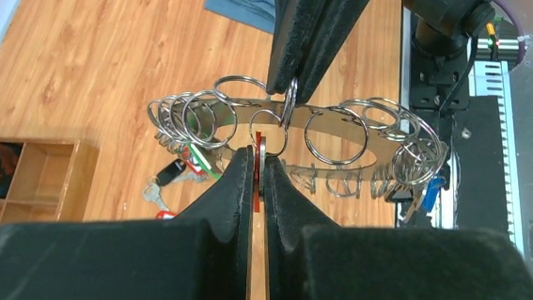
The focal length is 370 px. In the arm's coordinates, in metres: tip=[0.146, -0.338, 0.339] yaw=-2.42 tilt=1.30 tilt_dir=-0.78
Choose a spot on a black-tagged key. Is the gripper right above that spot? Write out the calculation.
Black-tagged key: at (176, 167)
Going straight down, the gripper lands at: (324, 239)
Gap right in the picture ≈ -0.196 m
Gap up in the picture ≈ 0.092 m
Picture right, in the arm's axes = (cos(yaw), sin(yaw)) = (cos(-2.42), sin(-2.42)) = (-0.751, -0.661)
Picture up, in the arm's axes = (-sin(yaw), cos(yaw)) = (0.661, -0.751)
Move = gap right * picture right + gap up * picture up = -0.196 * (-0.751, -0.661) + 0.092 * (0.661, -0.751) = (0.208, 0.060) m
Target = tip + move = (0.146, -0.338) + (0.208, 0.060) = (0.354, -0.278) m
Distance to move = sqrt(0.208^2 + 0.060^2) = 0.216 m
Lined up (within 0.02 m)? 0.216 >= 0.02, so no
